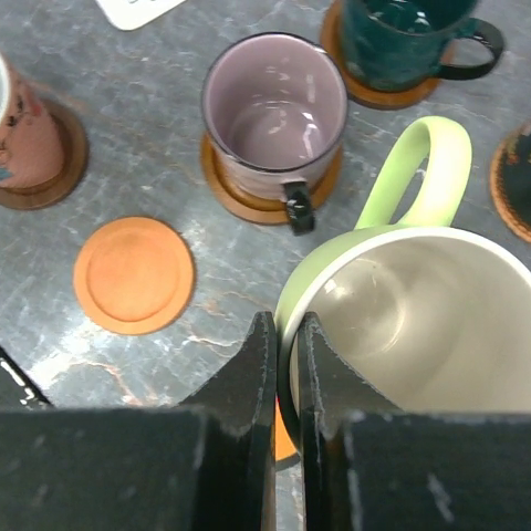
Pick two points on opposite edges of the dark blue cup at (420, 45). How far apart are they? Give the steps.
Physical span: about 11.3 cm
Edge pixels: (341, 45), (503, 45)
Span in the image = 503 - 341 = 162 px
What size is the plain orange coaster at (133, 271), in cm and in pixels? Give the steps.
Physical span: about 9.0 cm
Edge pixels: (73, 276), (194, 276)
Span in the image = 194 - 73 = 121 px
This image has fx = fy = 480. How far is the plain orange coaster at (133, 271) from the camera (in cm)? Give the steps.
Distance from the camera = focal length * physical span / span in the image = 480 * 9.0 / 121 = 35.7 cm
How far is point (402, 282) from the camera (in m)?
0.181
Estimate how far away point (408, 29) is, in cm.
38.4
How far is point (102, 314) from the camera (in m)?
0.355
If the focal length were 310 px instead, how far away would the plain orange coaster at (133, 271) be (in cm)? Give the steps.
Distance from the camera = focal length * physical span / span in the image = 310 * 9.0 / 121 = 23.1 cm
